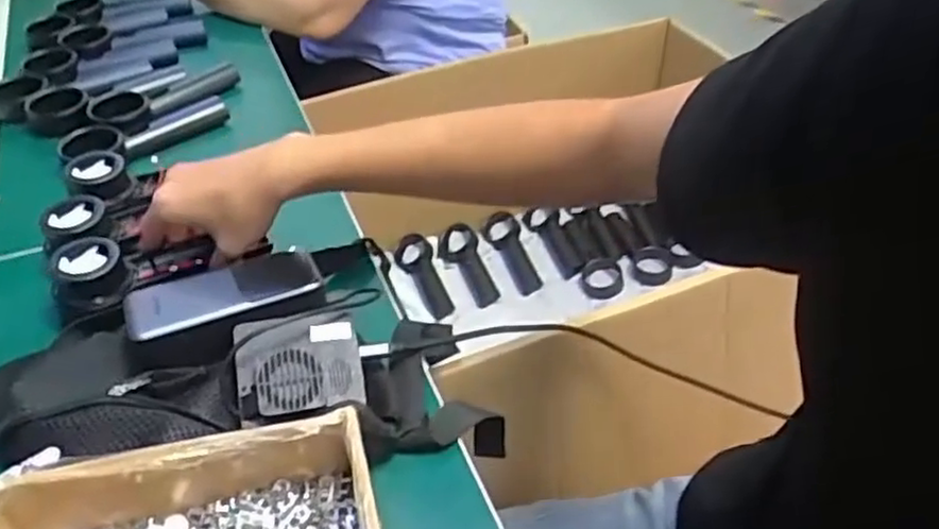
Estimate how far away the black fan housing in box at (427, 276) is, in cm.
105.7
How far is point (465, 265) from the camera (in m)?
1.071
